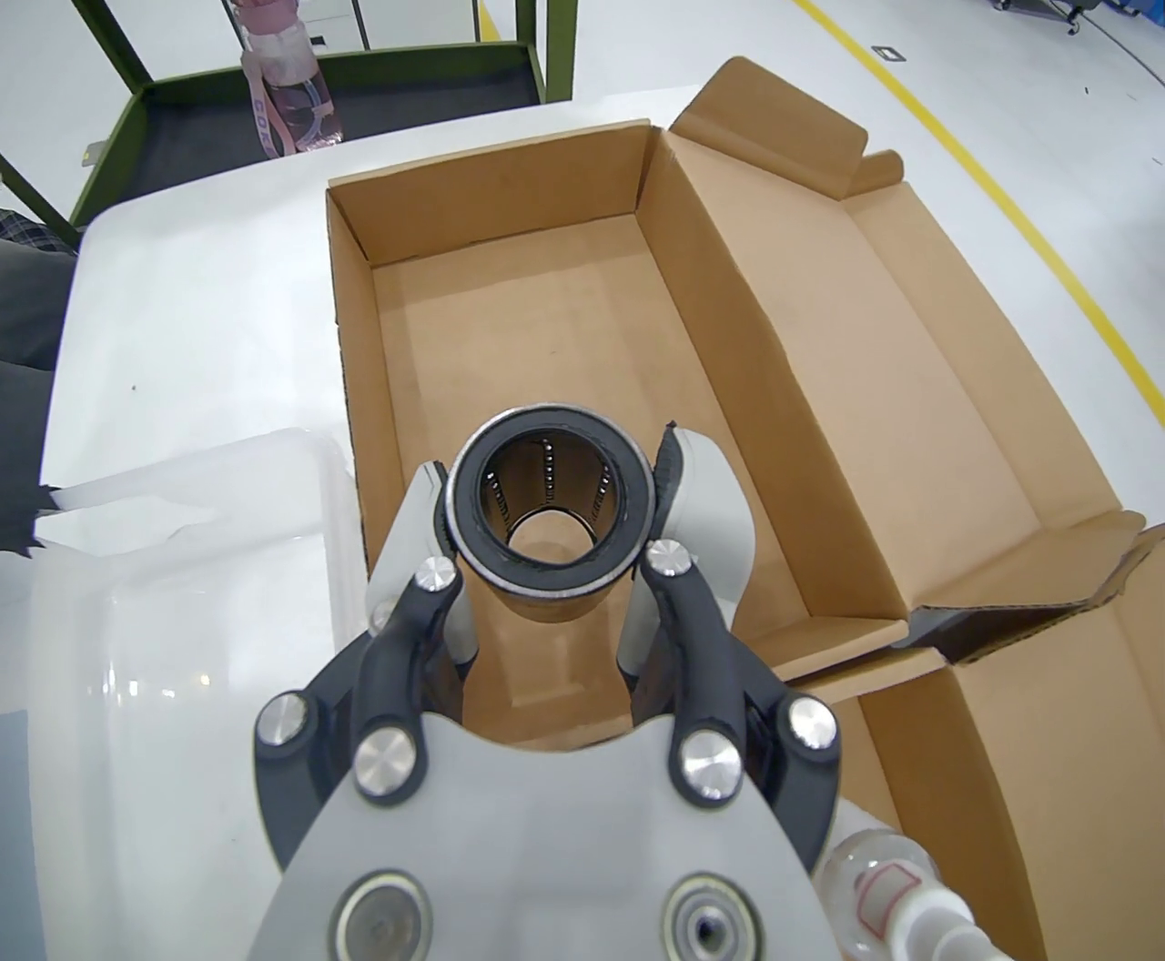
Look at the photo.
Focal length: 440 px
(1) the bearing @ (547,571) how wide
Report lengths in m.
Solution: I'd put it at 0.052 metres.
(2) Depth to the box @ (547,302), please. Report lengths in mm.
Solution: Roughly 301 millimetres.
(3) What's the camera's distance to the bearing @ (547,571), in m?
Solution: The camera is 0.102 metres from the bearing @ (547,571).
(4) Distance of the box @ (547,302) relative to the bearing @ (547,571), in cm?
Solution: About 24.2 centimetres apart.
